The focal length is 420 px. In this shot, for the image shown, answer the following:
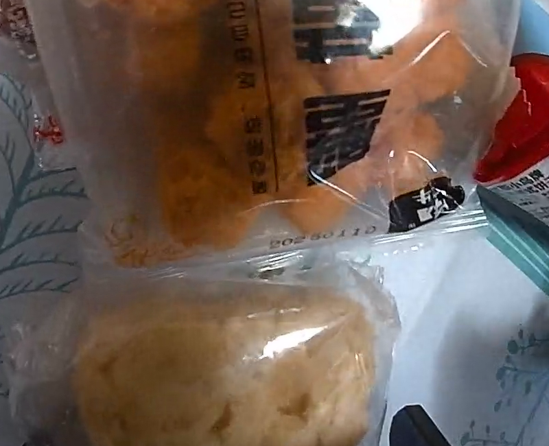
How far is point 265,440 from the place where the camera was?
0.290ft

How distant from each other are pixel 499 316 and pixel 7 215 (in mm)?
166

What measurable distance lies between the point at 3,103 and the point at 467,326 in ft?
0.536

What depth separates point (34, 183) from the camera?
10.0cm

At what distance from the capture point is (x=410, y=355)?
130 mm

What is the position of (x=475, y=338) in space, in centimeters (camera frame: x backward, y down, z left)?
(-13.7, 3.9, -7.4)

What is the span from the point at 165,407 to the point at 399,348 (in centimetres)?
7.9

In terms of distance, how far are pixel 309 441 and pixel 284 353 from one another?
0.024m

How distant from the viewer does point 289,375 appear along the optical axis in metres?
0.090

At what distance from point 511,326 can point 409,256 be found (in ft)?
0.191

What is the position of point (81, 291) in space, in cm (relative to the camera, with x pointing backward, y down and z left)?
(-10.1, 1.7, 5.0)

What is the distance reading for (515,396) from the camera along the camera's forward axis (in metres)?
0.144

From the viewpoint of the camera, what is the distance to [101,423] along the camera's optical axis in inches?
3.12

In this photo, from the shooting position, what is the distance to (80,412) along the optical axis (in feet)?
0.257

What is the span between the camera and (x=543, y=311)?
145 millimetres

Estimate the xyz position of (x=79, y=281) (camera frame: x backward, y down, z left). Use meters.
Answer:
(-0.104, 0.015, 0.052)

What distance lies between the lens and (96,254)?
0.103m
